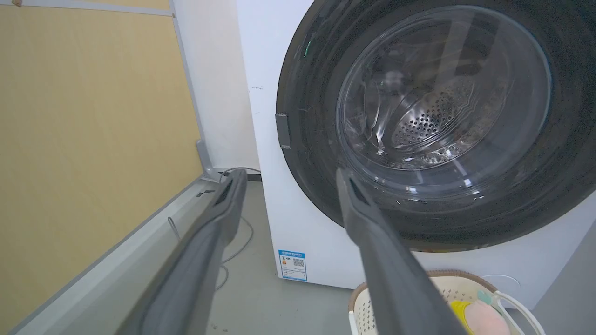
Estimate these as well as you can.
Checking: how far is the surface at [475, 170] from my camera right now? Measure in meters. 0.395 meters.
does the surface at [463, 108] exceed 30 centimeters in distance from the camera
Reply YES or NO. YES.
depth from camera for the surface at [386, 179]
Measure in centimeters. 45.0 centimeters.
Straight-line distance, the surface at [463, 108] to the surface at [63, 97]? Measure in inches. 35.8 inches.
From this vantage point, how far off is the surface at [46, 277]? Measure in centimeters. 55.1 centimeters.
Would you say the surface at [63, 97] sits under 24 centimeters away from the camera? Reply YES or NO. NO.
